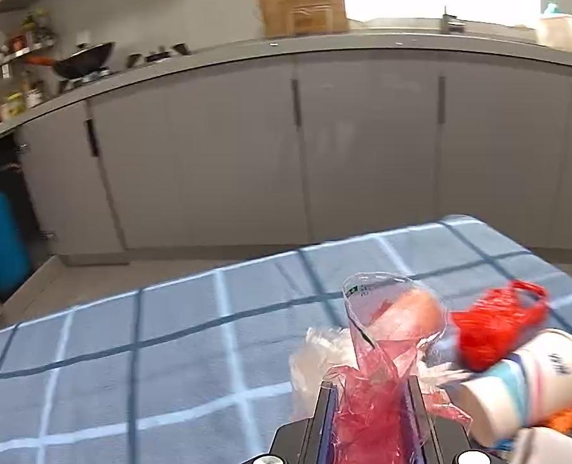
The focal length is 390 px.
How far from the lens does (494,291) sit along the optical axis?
0.354m

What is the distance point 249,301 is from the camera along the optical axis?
416 mm

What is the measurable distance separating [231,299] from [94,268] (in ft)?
4.976

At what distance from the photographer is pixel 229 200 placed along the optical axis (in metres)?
1.379

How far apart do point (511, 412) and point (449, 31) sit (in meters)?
1.517

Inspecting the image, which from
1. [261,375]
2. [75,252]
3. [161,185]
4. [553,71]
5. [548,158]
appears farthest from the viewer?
[75,252]

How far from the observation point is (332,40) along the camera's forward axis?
104.7 cm

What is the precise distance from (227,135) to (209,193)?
0.226 m

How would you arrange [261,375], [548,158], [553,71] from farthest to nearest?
[548,158], [553,71], [261,375]

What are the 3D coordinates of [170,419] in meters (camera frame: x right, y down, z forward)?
(-0.102, 0.149, 0.290)

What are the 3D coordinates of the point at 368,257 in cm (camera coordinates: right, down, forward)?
(9.9, 3.0, 46.6)

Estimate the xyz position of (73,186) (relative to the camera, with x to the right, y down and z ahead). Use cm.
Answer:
(-91.2, -22.4, 149.7)

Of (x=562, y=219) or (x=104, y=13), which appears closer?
(x=562, y=219)

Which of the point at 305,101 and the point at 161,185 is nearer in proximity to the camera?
the point at 305,101

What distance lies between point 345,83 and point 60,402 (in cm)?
106.7

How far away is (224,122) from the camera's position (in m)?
1.250

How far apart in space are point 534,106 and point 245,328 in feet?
3.591

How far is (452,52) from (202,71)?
0.763 m

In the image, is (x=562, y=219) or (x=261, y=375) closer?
(x=261, y=375)

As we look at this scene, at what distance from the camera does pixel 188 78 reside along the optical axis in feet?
3.953

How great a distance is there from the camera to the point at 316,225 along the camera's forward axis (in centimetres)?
134.9

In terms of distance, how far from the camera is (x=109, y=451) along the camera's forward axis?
0.868 feet

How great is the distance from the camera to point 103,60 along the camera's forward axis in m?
1.544
